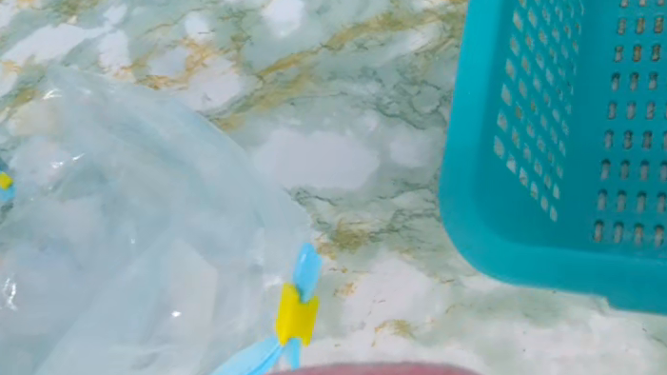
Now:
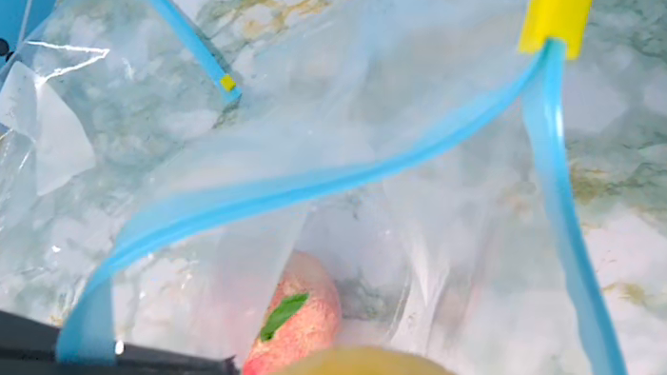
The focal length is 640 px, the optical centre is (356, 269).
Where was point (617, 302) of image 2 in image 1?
[389, 338]
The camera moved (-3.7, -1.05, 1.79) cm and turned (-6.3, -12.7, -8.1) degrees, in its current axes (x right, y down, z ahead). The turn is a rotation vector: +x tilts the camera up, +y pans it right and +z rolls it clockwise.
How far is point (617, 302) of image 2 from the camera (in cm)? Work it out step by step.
In image 1: (389, 338)
Lens distortion: small
Without the rotation = (389, 338) rotated by (6.3, 12.7, 8.1) degrees = (529, 283)
Disparity in x = 529 − 617 = -88 px
Pixels from centre = 529 − 356 = 173 px
Depth = (focal length × move right − pixels from centre × move ahead) ÷ disparity = (640 × (-3.7) − 173 × 1.79) ÷ (-88) = (-2368 − 309.67) ÷ (-88) = -2677.67 ÷ (-88) = 30.4 cm
